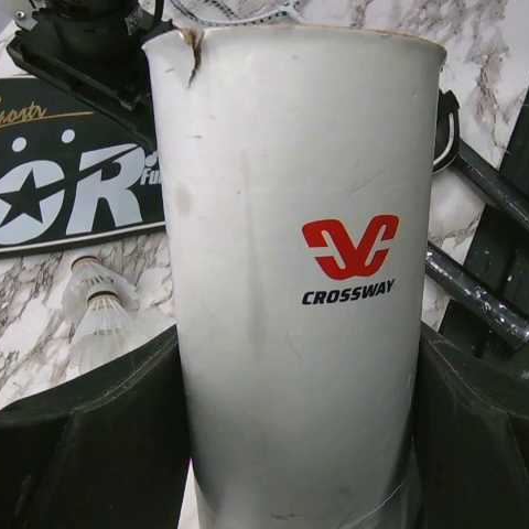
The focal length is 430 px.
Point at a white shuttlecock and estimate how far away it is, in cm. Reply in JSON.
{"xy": [90, 272], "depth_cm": 37.5}
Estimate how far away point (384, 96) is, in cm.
7.5
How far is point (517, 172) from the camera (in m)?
0.39
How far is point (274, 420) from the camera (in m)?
0.09
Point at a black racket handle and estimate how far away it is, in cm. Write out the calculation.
Position in the image: (465, 289)
Opposite edges: (465, 307), (484, 284)
Span in the image = √((484 − 465)² + (307 − 284)²) = 30 px
Real span ≈ 2.3 cm
Distance from the camera = focal length × real span / span in the image = 430 × 2.3 / 30 = 33.0 cm
